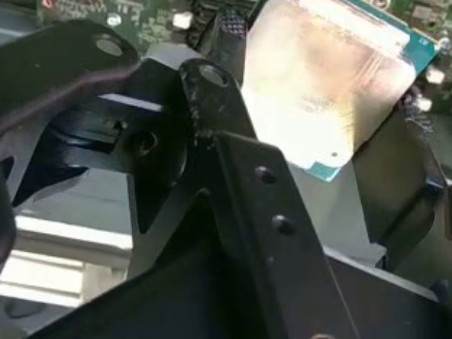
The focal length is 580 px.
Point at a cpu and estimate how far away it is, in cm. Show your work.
Pixel: (328, 81)
Edge pixels: (246, 34), (388, 116)
Span in the image = √((388 - 246)² + (116 - 34)²) = 164 px
True span ≈ 4.3 cm
Distance = focal length · true span / span in the image = 580 · 4.3 / 164 = 15.2 cm
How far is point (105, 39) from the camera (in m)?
0.10
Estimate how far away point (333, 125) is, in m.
0.15
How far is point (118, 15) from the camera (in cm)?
32.9
